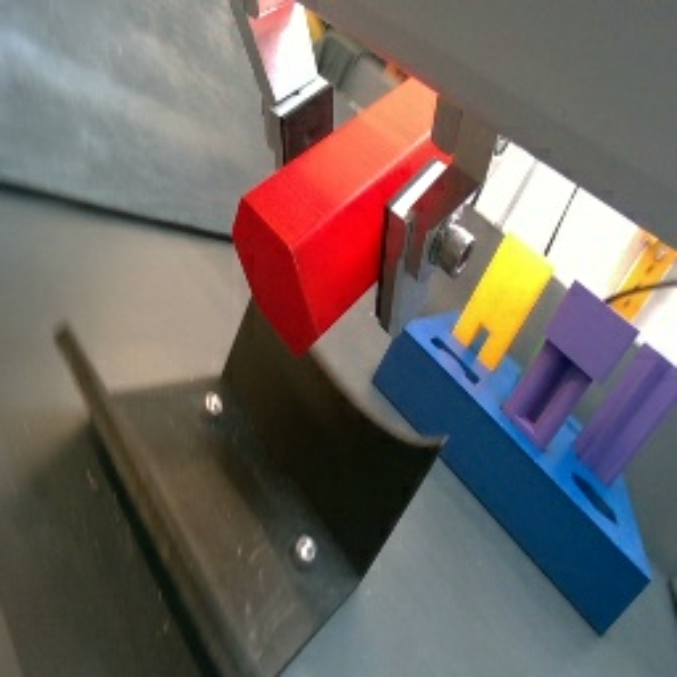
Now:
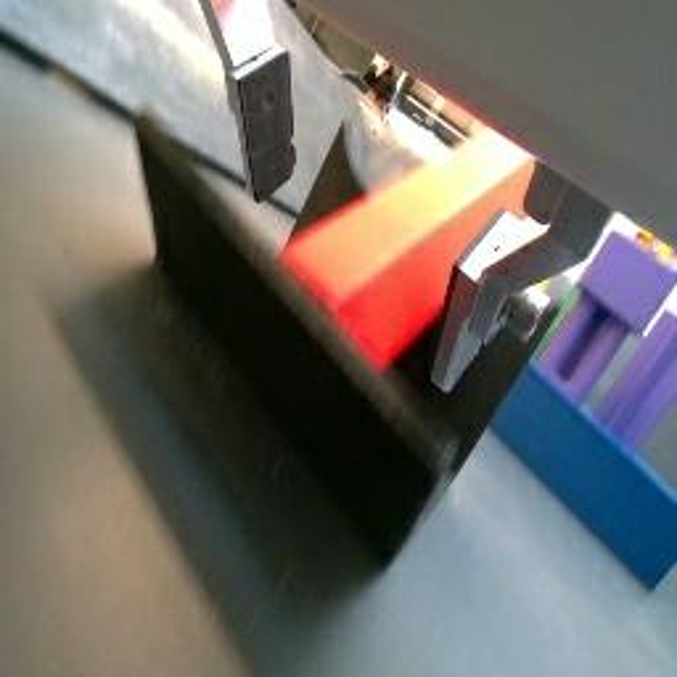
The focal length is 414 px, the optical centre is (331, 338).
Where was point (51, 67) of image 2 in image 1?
[31, 194]
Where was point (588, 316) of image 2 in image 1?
[552, 363]
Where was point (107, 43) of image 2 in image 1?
[83, 151]
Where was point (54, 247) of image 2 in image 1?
[0, 445]
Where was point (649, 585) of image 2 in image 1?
[598, 631]
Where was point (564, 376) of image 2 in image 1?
[531, 419]
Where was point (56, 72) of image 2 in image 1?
[37, 196]
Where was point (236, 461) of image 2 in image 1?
[131, 631]
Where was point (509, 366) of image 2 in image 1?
[405, 489]
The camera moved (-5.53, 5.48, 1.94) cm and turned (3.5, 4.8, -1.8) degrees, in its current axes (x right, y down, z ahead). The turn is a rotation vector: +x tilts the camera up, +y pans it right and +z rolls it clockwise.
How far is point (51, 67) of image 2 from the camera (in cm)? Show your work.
In image 1: (31, 194)
Lens distortion: small, but non-square pixels can throw off triangulation
Estimated depth ≈ 23.8 cm
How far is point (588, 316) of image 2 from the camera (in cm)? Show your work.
In image 1: (552, 363)
Lens distortion: small
Without the rotation = (552, 363) rotated by (-3.5, -4.8, 1.8) degrees = (509, 393)
Disparity in x = 509 - 588 = -79 px
Pixels from centre = 509 - 331 = 178 px
Depth = (focal length * move right - pixels from centre * move ahead) / disparity = (414 * (-5.53) - 178 * 1.94) / (-79) = (-2289.42 - 345.32) / (-79) = -2634.74 / (-79) = 33.4 cm
